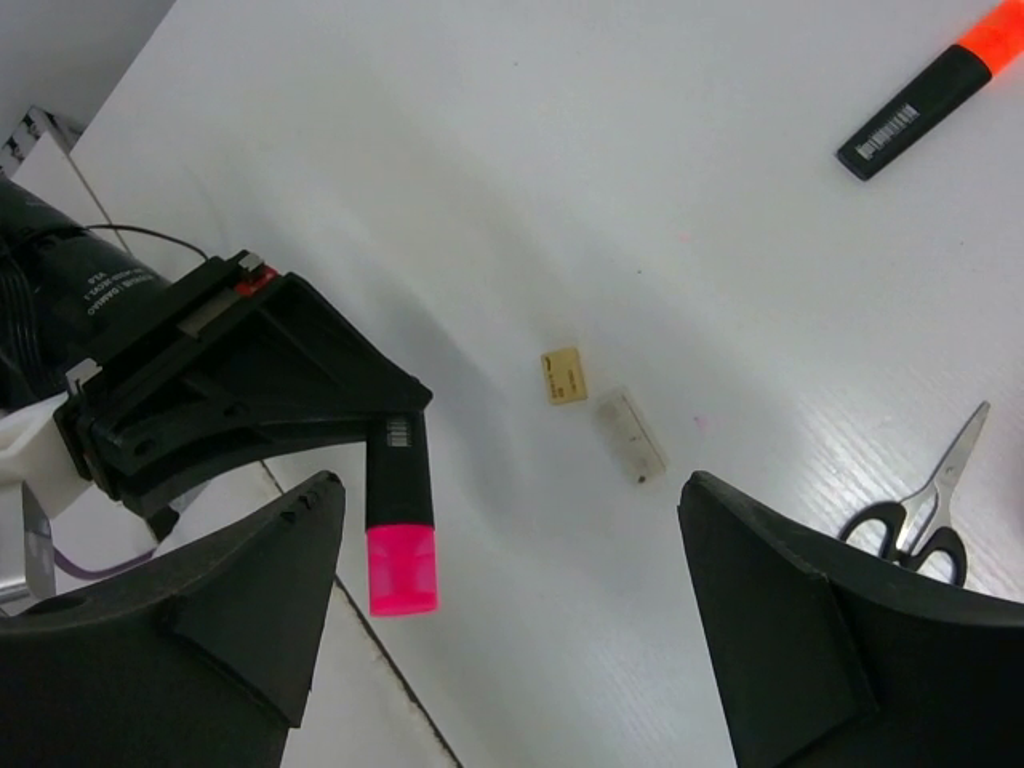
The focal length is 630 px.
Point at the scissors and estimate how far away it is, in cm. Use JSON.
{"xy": [936, 536], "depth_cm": 31.7}
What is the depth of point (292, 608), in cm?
11.3
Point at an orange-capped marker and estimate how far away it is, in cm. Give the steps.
Position in the image: (994, 44)
Edges: (924, 71), (955, 108)
Apparent size = √((955 − 924)² + (108 − 71)²) = 48 px
Actual size ≈ 2.5 cm
Distance from the camera = focal length × actual size ÷ apparent size = 630 × 2.5 ÷ 48 = 32.8 cm
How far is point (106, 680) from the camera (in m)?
0.063
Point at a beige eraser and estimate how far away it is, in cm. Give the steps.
Position in the image: (564, 368)
Edges: (558, 349), (569, 402)
Apparent size = √((569 − 558)² + (402 − 349)²) = 54 px
Actual size ≈ 3.4 cm
Distance from the camera = focal length × actual size ÷ apparent size = 630 × 3.4 ÷ 54 = 39.7 cm
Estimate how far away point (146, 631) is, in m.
0.070
